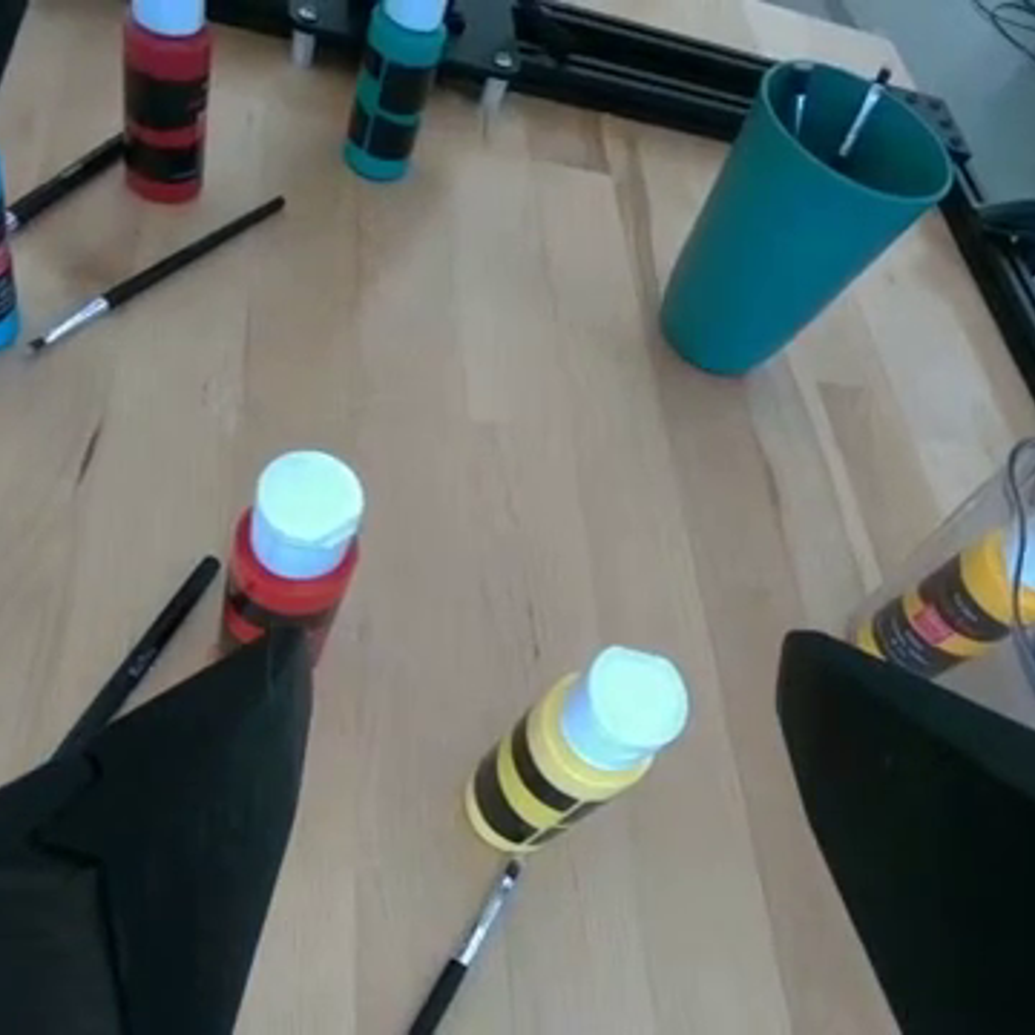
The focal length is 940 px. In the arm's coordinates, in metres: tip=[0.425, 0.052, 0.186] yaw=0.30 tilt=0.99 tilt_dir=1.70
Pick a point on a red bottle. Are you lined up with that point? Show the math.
Red bottle: at (294, 562)
Going straight down, the gripper lands at: (326, 961)
Error right in the picture ~ -0.026 m
Error up in the picture ~ 0.077 m
Picture right, in the arm's axes = (cos(yaw), sin(yaw)) = (cos(0.30), sin(0.30)) = (0.955, 0.296)
Picture up, in the arm's axes = (-sin(yaw), cos(yaw)) = (-0.296, 0.955)
Move = error right * picture right + error up * picture up = -0.026 * (0.955, 0.296) + 0.077 * (-0.296, 0.955) = (-0.048, 0.066) m
Goal = tip + move = (0.425, 0.052) + (-0.048, 0.066) = (0.377, 0.118) m
Distance to move = sqrt((-0.048)**2 + 0.066**2) = 0.082 m
Lined up (within 0.02 m)? 0.082 >= 0.02, so no
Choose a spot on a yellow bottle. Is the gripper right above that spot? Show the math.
Yellow bottle: at (587, 751)
Going straight down, the gripper lands at: (326, 961)
Error right in the picture ~ 0.052 m
Error up in the picture ~ 0.038 m
Picture right, in the arm's axes = (cos(yaw), sin(yaw)) = (cos(0.30), sin(0.30)) = (0.955, 0.296)
Picture up, in the arm's axes = (-sin(yaw), cos(yaw)) = (-0.296, 0.955)
Move = error right * picture right + error up * picture up = 0.052 * (0.955, 0.296) + 0.038 * (-0.296, 0.955) = (0.038, 0.052) m
Goal = tip + move = (0.425, 0.052) + (0.038, 0.052) = (0.463, 0.104) m
Distance to move = sqrt(0.038**2 + 0.052**2) = 0.064 m
Lined up (within 0.02 m)? 0.064 >= 0.02, so no
